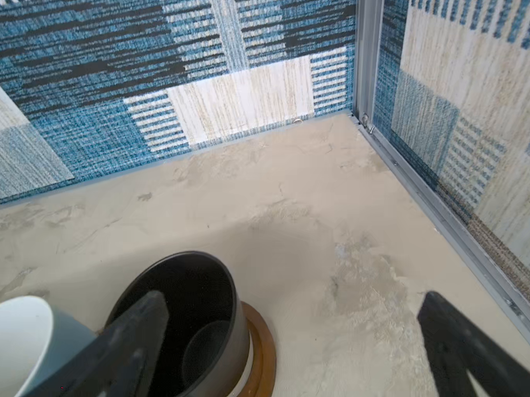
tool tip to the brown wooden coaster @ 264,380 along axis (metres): 0.061
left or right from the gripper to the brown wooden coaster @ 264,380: left
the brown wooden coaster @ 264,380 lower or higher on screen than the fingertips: lower
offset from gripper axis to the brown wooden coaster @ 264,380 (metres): left: 0.022 and down: 0.172
